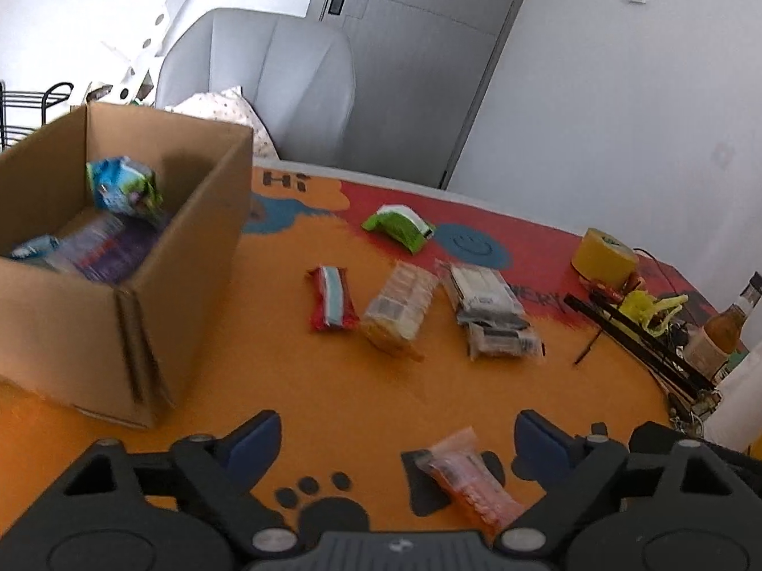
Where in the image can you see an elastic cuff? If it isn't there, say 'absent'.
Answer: absent
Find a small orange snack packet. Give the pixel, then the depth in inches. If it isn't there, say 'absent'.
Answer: (470,484), 9 inches
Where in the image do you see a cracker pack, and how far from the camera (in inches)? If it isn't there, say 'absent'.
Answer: (399,307), 12 inches
